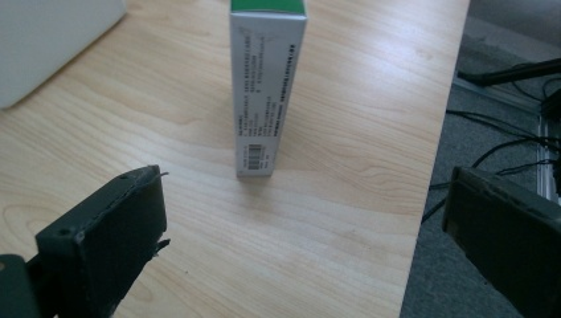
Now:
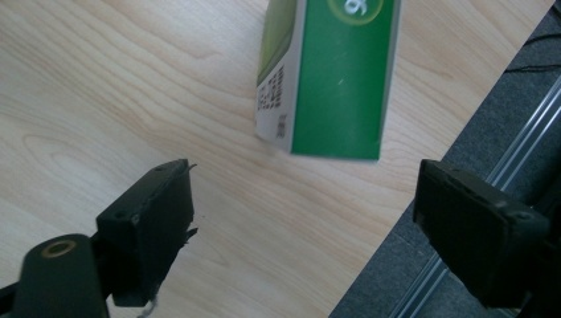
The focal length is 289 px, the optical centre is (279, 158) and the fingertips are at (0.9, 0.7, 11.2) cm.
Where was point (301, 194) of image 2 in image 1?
[294, 231]
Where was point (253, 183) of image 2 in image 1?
[240, 226]
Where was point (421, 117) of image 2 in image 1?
[392, 144]
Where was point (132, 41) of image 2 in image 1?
[127, 119]
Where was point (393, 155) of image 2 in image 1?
[380, 180]
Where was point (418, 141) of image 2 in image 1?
[400, 164]
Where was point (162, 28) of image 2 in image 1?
[152, 108]
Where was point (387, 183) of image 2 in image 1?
[385, 208]
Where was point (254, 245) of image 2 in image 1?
[250, 304]
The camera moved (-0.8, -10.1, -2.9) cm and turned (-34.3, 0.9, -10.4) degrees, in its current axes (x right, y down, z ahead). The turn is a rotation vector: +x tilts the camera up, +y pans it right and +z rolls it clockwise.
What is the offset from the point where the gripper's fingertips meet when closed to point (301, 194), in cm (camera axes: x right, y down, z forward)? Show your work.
Same point in image 1: (294, 231)
Lens distortion: small
With the camera's turn undone = (294, 231) rotated by (34.3, -0.9, 10.4) degrees = (292, 54)
Parallax in y = 54 − 194 = -140 px
Pixels from centre = 54 − 158 = -104 px
Depth = (focal length × move down − pixels from centre × move ahead) / parallax = (289 × (-10.1) − (-104) × (-2.9)) / (-140) = (-2918.9 − 301.6) / (-140) = -3220.5 / (-140) = 23.0 cm
Right of the camera = (x − centre x) × depth / focal length = (301 − 279) × 23.0 / 289 = 1.8 cm
Down from the camera = (y − centre y) × depth / focal length = (194 − 158) × 23.0 / 289 = 2.9 cm
From the fingertips = (right, down, depth) − fingertips = (1.8, 2.9, 23.0) − (0.9, 0.7, 11.2) = (0.9, 2.2, 11.8) cm
Between the fingers? no
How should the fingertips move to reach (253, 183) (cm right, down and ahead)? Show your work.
Same point in image 1: (240, 226)
Lens distortion: small
With the camera's turn undone = (240, 226) rotated by (34.3, -0.9, 10.4) degrees = (238, 38)
Parallax in y = 38 − 183 = -145 px
Pixels from centre = 38 − 158 = -120 px
Depth = (focal length × move down − pixels from centre × move ahead) / parallax = (289 × (-10.1) − (-120) × (-2.9)) / (-145) = (-2918.9 − 348) / (-145) = -3266.9 / (-145) = 22.5 cm
Right of the camera = (x − centre x) × depth / focal length = (253 − 279) × 22.5 / 289 = -2.0 cm
Down from the camera = (y − centre y) × depth / focal length = (183 − 158) × 22.5 / 289 = 1.9 cm
From the fingertips = (right, down, depth) − fingertips = (-2.0, 1.9, 22.5) − (0.9, 0.7, 11.2) = (-2.9, 1.2, 11.3) cm
Between the fingers? no
